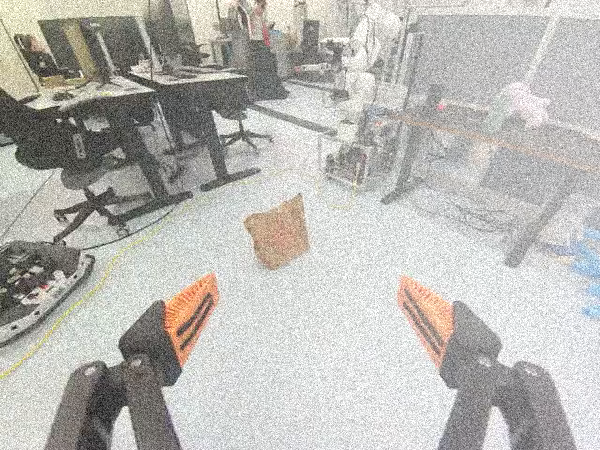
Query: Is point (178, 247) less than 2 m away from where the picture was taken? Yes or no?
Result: Yes.
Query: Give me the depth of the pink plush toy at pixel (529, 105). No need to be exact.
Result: Around 1.2 m.
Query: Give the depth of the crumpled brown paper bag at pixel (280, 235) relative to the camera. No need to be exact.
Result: Around 1.3 m.
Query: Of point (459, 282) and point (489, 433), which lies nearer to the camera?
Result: Point (489, 433).
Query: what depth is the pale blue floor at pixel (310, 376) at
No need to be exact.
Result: Around 0.9 m.
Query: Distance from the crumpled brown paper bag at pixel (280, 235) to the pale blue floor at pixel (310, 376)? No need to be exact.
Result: Around 0.7 m.
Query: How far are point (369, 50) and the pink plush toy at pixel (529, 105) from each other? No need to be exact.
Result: Around 1.0 m.
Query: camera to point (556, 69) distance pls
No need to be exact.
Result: Around 1.2 m.
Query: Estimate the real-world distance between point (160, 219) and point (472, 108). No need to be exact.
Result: Around 2.4 m.
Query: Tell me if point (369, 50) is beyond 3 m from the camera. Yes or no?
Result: No.
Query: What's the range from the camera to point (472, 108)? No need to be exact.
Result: Around 1.6 m.
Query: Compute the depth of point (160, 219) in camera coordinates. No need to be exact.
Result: Around 1.6 m.
